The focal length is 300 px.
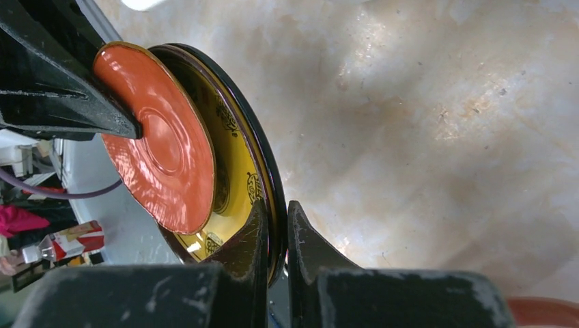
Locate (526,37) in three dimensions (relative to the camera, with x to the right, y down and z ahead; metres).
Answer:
(0.119, -0.064, 0.146)

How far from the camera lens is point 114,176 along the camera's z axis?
570 mm

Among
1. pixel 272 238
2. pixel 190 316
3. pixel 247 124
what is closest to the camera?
pixel 190 316

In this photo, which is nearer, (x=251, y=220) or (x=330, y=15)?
(x=251, y=220)

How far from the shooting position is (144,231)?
20.07 inches

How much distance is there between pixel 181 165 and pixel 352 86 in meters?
0.13

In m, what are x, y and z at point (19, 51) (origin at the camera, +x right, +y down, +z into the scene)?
(-0.153, -0.065, 0.165)

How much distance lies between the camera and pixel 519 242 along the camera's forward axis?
0.16m

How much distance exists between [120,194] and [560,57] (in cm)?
62.8

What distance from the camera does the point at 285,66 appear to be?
0.25m

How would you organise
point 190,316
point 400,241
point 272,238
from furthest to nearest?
1. point 400,241
2. point 272,238
3. point 190,316

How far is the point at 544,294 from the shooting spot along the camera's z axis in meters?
0.16

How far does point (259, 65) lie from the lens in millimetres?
270

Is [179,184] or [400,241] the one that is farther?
[400,241]

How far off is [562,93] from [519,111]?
0.02 metres

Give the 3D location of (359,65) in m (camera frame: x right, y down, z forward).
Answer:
(0.049, -0.070, 0.207)

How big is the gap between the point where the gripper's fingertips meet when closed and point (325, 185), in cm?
10.1

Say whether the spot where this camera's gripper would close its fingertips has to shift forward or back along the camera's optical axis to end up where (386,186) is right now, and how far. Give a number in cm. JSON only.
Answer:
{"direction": "forward", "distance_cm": 6.0}

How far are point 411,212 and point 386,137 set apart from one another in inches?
2.12

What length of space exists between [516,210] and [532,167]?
25 millimetres

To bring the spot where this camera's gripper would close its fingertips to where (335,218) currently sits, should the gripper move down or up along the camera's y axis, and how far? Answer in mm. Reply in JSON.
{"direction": "down", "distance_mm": 23}

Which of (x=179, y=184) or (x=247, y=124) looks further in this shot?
(x=179, y=184)

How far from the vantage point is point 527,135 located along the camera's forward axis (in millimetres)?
152

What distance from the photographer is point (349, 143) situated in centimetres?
22.3

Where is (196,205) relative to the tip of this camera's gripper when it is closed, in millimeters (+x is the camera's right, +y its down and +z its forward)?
(-49, 2, 17)

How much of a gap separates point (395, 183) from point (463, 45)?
9.3cm

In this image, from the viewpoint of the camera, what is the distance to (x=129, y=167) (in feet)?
0.67
